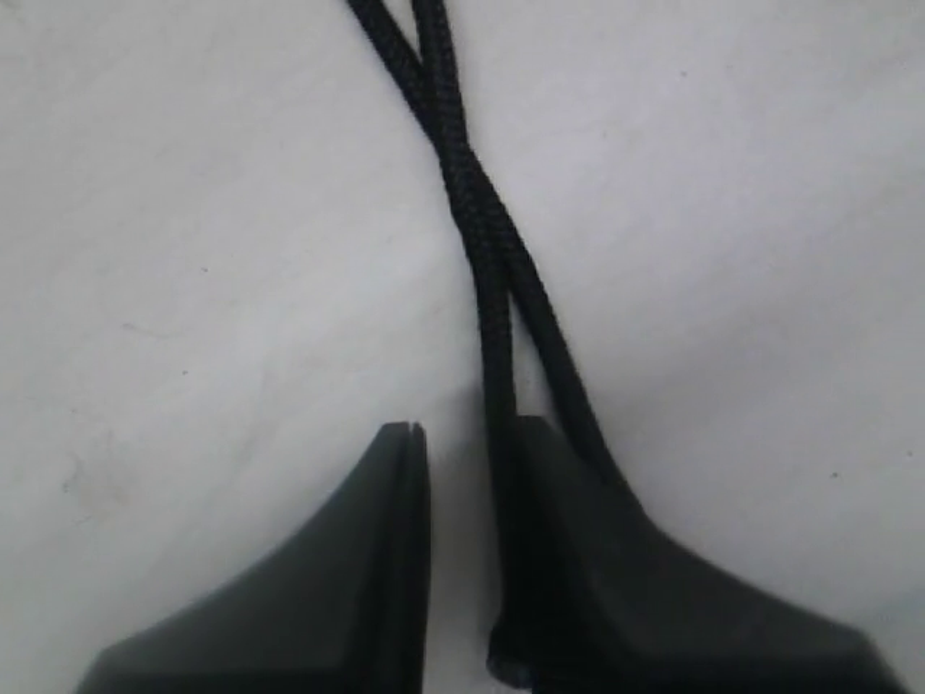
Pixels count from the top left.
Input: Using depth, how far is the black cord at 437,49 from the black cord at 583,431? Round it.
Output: Approximately 8 cm.
